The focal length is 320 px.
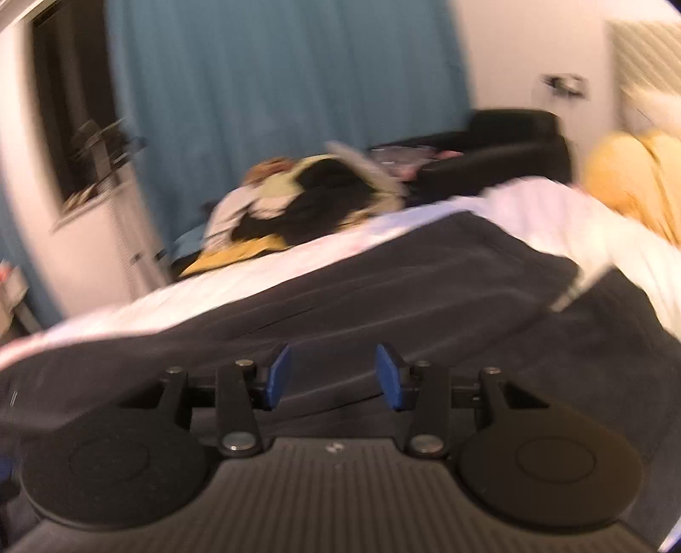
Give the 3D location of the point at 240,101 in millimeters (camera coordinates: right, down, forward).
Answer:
(-423, -784, 1221)

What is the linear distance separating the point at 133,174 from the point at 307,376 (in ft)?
4.194

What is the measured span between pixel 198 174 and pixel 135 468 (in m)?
1.492

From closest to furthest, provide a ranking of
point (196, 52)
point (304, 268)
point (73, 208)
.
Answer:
point (304, 268), point (196, 52), point (73, 208)

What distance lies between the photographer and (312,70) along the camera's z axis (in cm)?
121.5

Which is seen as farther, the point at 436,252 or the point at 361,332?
the point at 436,252

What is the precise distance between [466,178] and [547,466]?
912mm

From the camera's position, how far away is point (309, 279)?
13.79 inches

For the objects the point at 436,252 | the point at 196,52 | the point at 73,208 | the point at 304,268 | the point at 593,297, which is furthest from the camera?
the point at 73,208

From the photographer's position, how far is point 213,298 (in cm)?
43.1

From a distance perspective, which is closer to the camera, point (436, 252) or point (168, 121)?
point (436, 252)

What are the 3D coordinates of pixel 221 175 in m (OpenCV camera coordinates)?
(-0.521, -0.464, 1.344)

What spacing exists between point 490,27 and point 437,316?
153.0cm

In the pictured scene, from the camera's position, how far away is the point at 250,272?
0.470m

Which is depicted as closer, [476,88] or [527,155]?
[527,155]

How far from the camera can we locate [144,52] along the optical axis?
3.226ft

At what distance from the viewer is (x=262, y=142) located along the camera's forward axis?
132.8 centimetres

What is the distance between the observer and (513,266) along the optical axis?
0.307 m

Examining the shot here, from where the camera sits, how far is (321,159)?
3.520ft

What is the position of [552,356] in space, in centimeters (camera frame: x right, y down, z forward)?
(17.3, 6.4, 20.4)

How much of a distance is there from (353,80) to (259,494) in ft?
5.054

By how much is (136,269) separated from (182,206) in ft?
1.209

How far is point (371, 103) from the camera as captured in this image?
1.340m
